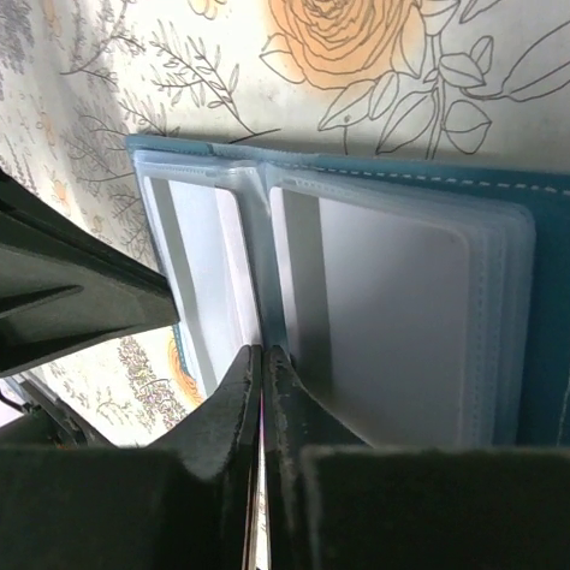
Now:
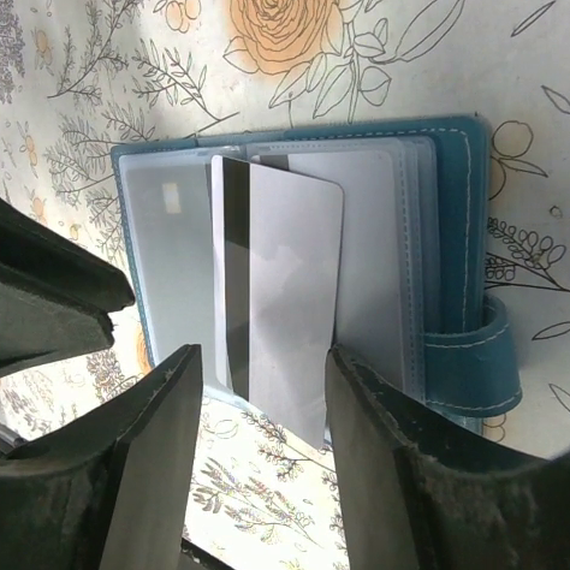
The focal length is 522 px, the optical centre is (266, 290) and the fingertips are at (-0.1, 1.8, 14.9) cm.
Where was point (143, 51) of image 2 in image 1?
[162, 35]
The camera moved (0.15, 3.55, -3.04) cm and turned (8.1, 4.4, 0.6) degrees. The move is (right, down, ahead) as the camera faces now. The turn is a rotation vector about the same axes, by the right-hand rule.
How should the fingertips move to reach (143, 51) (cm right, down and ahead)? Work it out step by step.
In image 1: (162, 35)
Lens distortion: small
Without the rotation = (162, 35) rotated by (-8.1, -4.4, -0.6) degrees = (124, 119)
Shift in y = 119 - 51 = 68 px
Pixels from centre = 119 - 290 = -171 px
Depth = (focal length · move down - pixels from centre · move ahead) / shift = (522 · 3.55 - (-171) · (-3.04)) / 68 = (1853.1 - 519.84) / 68 = 1333.26 / 68 = 19.6 cm
Right of the camera = (x - centre x) · depth / focal length = (143 - 266) · 19.6 / 522 = -4.6 cm
Down from the camera = (y - centre y) · depth / focal length = (51 - 290) · 19.6 / 522 = -9.0 cm
From the fingertips = (right, down, depth) - fingertips = (-4.6, -9.0, 19.6) - (-0.1, 1.8, 14.9) = (-4.5, -10.8, 4.7) cm
Is that point where the fingertips would close? no
